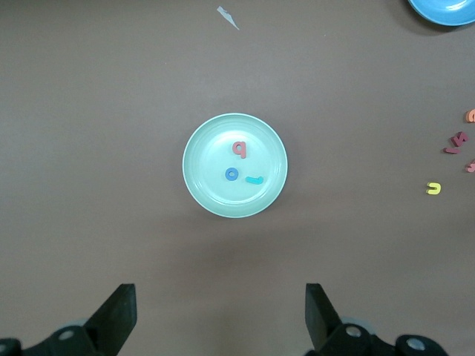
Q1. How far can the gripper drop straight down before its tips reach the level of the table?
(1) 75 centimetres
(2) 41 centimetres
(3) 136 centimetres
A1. 2

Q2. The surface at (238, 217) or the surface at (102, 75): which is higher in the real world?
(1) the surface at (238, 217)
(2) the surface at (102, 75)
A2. 1

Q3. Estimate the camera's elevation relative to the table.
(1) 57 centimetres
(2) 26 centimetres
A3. 1

